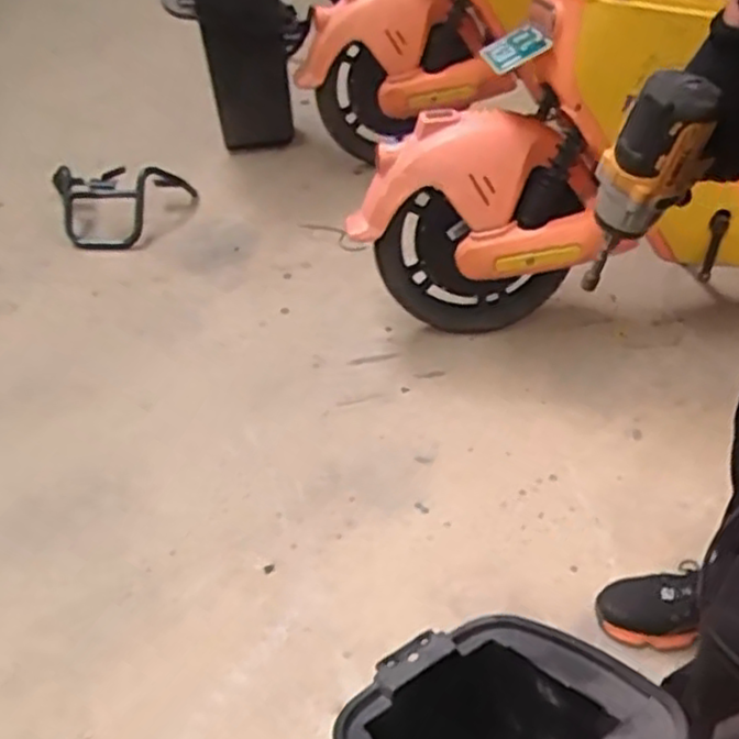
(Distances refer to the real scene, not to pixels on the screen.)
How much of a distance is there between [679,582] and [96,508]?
2.976 ft

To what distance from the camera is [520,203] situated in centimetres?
133.8

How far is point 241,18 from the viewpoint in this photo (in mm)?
1772

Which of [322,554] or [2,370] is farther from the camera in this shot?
[2,370]

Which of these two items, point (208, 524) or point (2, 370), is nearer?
point (208, 524)

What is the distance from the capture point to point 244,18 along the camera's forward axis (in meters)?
1.78

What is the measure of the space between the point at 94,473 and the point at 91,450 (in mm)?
56

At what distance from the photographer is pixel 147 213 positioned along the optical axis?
71.98 inches

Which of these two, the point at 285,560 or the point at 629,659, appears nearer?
the point at 629,659

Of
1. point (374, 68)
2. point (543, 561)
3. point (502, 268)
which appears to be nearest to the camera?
point (543, 561)

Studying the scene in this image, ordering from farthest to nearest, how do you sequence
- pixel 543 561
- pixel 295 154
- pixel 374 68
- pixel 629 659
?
pixel 295 154 → pixel 374 68 → pixel 543 561 → pixel 629 659

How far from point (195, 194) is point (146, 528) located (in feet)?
3.16

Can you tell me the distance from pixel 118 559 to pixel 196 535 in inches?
4.78

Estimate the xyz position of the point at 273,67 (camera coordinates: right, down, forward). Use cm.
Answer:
(-22.6, -70.8, 190.5)

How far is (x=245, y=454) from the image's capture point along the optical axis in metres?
1.34

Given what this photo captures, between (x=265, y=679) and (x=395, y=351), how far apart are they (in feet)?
2.37

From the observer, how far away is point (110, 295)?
5.445 feet

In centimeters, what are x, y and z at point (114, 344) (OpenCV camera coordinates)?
(-50.5, -4.5, 155.8)

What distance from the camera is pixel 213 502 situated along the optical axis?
125.8 cm

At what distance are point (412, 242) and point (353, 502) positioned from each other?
504 mm

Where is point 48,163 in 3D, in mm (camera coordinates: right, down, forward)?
(-801, -510, 2014)

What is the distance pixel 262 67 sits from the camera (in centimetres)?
188.1

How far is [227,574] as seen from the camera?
3.794 ft
